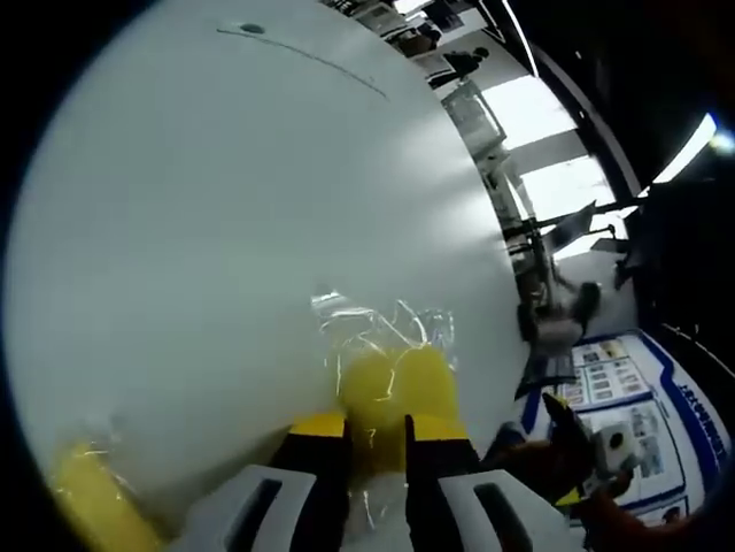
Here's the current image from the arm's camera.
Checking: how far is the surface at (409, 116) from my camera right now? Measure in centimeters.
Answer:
Around 32.9 centimeters.
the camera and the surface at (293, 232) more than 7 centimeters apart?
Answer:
Yes.
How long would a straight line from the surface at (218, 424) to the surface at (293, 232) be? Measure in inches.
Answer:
About 4.3 inches, straight-line.
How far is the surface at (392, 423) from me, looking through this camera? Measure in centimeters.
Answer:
Estimated at 11.1 centimeters.
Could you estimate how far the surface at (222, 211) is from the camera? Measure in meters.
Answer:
Its depth is about 0.099 meters.
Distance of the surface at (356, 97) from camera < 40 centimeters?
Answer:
Yes.
